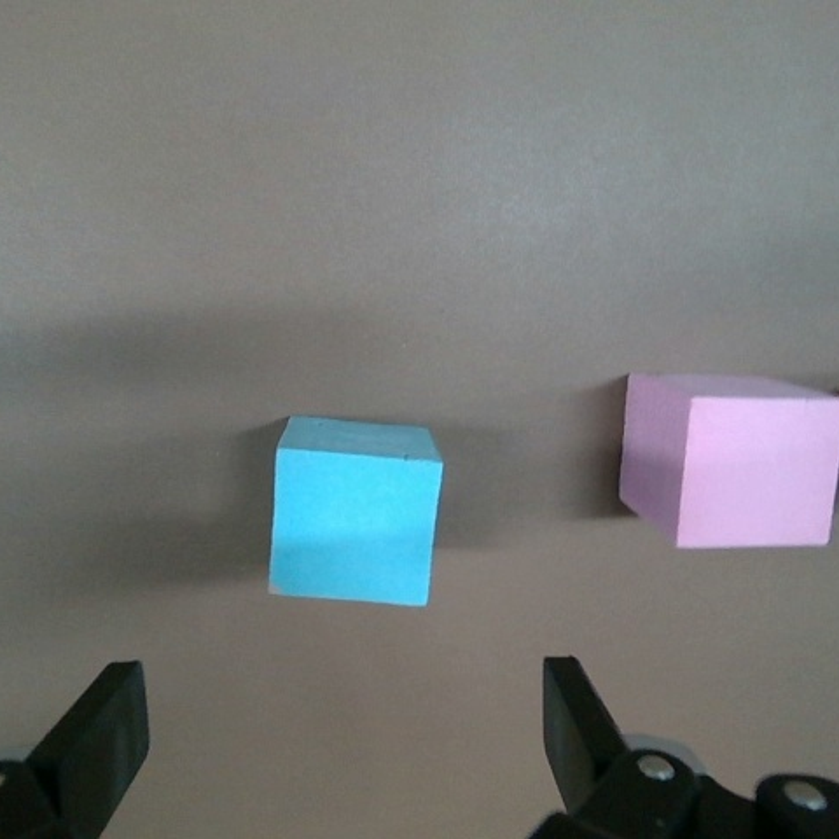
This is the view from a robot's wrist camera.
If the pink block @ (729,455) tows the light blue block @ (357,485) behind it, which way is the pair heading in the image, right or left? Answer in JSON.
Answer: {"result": "right"}
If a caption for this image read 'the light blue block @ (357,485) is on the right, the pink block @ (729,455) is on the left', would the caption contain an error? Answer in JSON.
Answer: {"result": "yes"}
